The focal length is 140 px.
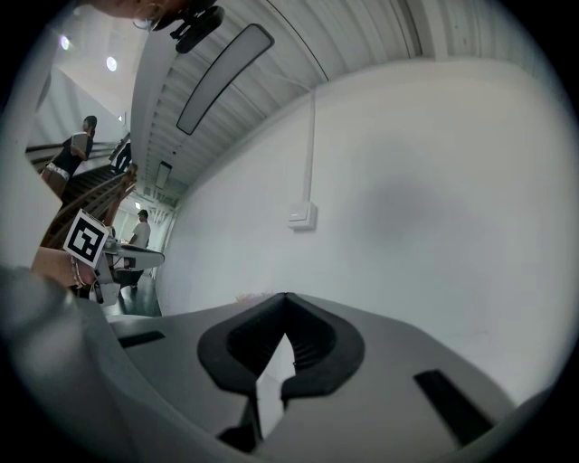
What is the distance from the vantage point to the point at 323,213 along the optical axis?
1.470 ft

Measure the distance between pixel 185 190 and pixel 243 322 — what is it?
4.008m

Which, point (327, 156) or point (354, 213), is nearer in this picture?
point (354, 213)

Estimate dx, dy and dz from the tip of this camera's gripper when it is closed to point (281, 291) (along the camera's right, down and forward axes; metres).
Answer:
(-0.020, 0.162, 0.331)

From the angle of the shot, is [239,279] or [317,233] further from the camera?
[239,279]

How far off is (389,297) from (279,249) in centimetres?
38.2

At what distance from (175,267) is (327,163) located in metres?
1.945

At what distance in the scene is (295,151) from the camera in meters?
0.671

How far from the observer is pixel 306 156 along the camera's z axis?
60.2 centimetres

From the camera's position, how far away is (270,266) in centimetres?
50.4

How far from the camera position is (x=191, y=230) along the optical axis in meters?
1.358

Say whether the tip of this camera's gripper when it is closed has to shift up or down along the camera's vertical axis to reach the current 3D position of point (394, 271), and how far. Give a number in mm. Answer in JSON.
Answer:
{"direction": "down", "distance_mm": 52}

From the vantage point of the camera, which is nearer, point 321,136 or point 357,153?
point 357,153

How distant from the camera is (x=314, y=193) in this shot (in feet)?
1.641

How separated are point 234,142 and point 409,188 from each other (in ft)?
6.598

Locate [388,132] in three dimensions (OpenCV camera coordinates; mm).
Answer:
(374, -364, 386)

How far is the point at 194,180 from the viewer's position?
8.377 ft

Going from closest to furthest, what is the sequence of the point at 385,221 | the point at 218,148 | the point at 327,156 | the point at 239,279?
the point at 385,221 < the point at 327,156 < the point at 239,279 < the point at 218,148

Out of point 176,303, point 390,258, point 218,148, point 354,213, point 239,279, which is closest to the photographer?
point 390,258

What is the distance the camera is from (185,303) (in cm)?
89.6

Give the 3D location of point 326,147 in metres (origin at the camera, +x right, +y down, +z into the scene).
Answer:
(0.162, -0.360, 0.546)

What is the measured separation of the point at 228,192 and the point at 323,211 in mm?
859

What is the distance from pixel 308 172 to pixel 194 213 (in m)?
1.553

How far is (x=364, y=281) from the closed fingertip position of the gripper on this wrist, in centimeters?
29.5

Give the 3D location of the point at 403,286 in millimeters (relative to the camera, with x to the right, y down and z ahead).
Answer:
(267, 136, 250)

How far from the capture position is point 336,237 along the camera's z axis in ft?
1.295

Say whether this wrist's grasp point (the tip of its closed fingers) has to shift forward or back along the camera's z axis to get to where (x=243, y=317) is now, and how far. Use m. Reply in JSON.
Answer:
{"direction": "back", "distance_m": 0.036}
